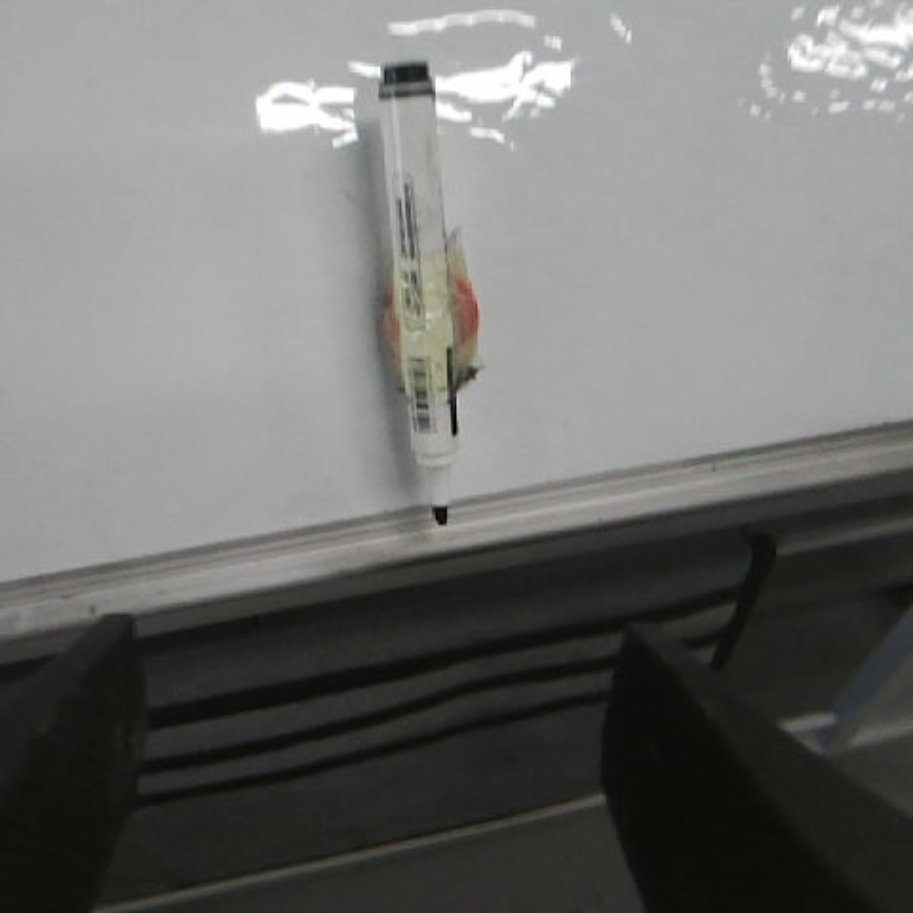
> how long is the marker at 407,90 actually, not in the image
Roughly 133 mm at its longest.
> Do you know how wide the marker at 407,90 is?
About 17 mm.
